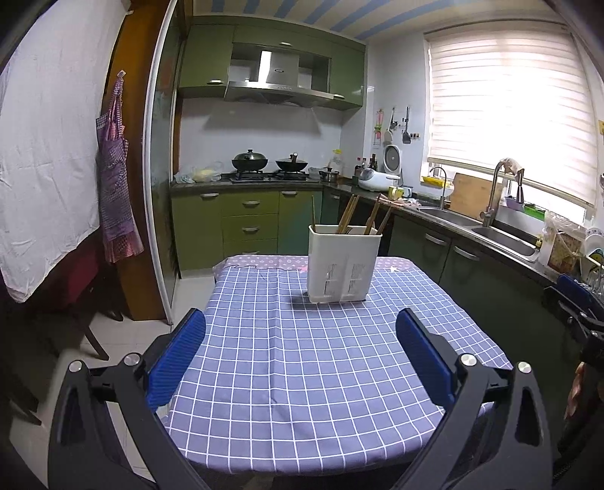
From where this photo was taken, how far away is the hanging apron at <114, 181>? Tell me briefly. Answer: Along the camera's viewing axis, the hanging apron at <114, 181> is 0.852 m out.
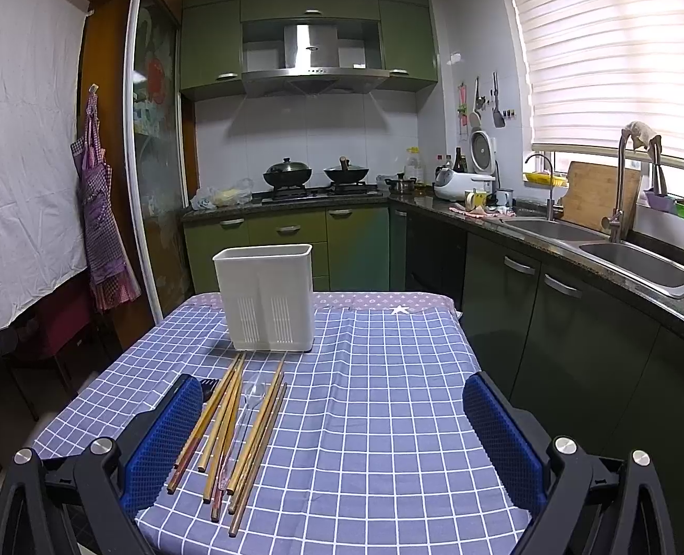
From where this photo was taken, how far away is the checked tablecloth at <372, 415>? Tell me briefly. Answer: Along the camera's viewing axis, the checked tablecloth at <372, 415> is 0.357 m out.
